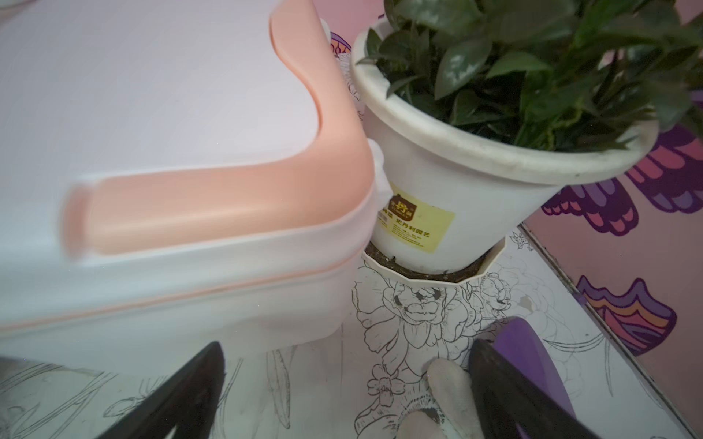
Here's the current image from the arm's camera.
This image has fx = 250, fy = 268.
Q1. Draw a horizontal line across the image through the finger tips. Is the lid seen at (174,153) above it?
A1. yes

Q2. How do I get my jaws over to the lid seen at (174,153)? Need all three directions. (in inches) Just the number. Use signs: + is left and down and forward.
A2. (+2.0, -2.8, +0.3)

